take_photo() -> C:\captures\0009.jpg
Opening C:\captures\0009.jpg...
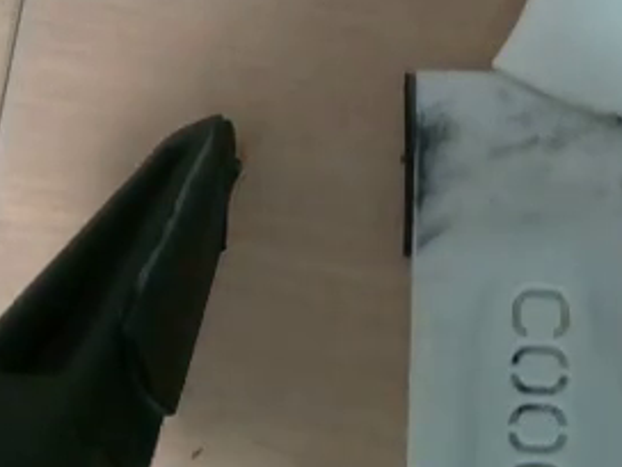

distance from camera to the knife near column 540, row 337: 12.5 centimeters.
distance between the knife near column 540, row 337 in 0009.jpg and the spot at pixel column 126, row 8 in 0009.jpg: 10.3 centimeters.
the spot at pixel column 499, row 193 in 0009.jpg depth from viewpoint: 12.8 centimeters.
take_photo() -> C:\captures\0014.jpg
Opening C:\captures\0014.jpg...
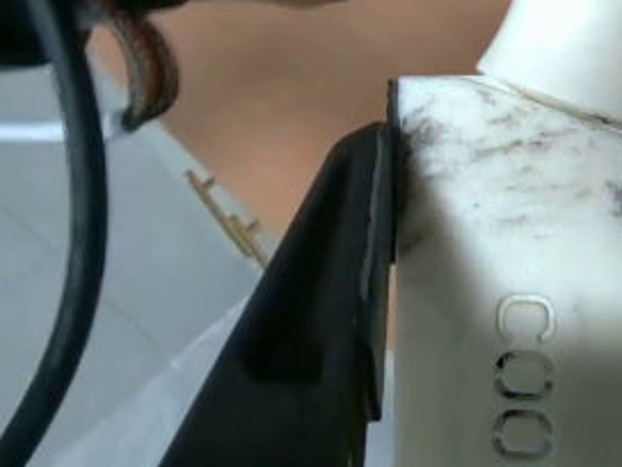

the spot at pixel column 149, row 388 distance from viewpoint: 145.6 centimeters.
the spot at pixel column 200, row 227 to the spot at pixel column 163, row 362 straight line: 28.1 centimeters.
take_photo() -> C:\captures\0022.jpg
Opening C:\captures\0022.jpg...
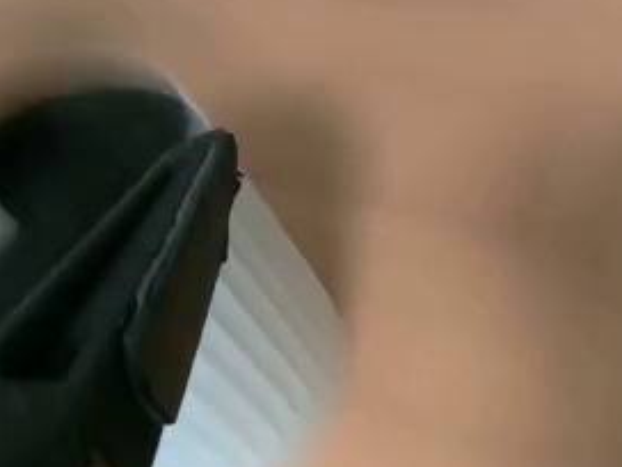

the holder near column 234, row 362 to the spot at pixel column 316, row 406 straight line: 10.9 centimeters.
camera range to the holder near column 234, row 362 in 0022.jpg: 36.2 centimeters.
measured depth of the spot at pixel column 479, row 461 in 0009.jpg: 12.6 centimeters.
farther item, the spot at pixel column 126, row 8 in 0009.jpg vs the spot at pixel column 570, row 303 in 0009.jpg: The spot at pixel column 126, row 8 in 0009.jpg.
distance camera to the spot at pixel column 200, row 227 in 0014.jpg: 134.4 centimeters.
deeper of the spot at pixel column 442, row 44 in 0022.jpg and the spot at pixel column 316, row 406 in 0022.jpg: The spot at pixel column 442, row 44 in 0022.jpg.
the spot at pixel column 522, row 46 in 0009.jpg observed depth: 13.0 centimeters.
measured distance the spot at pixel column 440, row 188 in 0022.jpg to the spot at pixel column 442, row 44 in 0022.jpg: 15.5 centimeters.
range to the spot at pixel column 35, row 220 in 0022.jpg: 35.1 centimeters.
